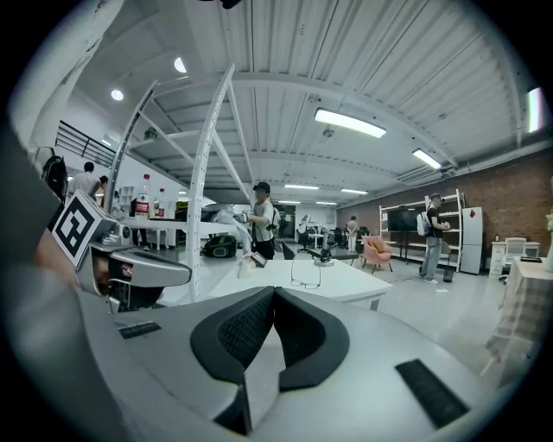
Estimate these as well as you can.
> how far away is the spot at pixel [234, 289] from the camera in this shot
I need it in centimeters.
48.7
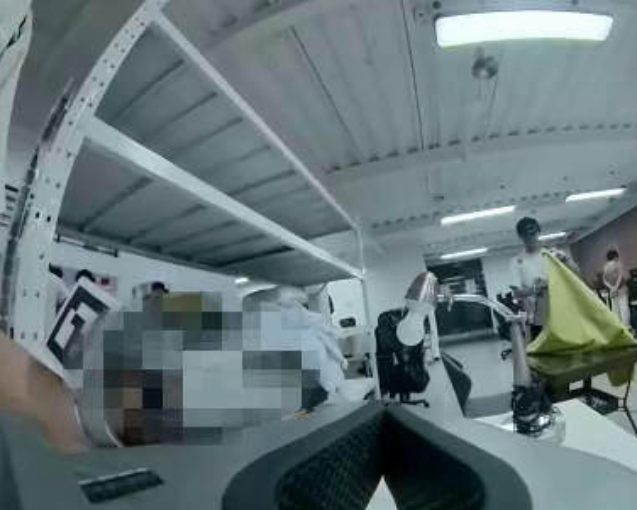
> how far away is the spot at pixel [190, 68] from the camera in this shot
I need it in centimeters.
73.7
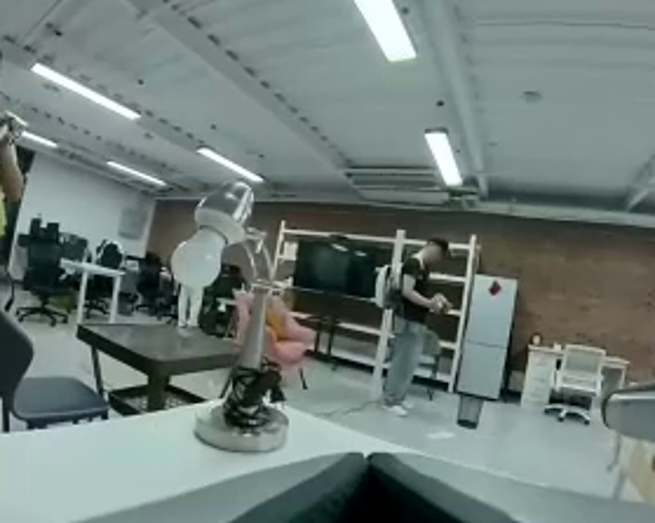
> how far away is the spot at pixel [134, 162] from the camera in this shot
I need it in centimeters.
499.8
